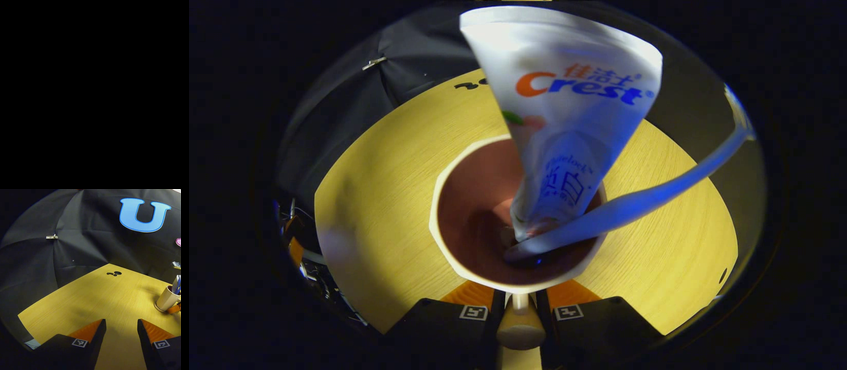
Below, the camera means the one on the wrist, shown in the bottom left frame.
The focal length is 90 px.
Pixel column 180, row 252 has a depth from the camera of 12.0 inches.
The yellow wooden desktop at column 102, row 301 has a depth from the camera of 12.7 inches.
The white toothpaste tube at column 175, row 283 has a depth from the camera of 8.1 inches.
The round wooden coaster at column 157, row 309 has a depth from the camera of 10.3 inches.
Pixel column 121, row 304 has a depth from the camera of 12.1 inches.
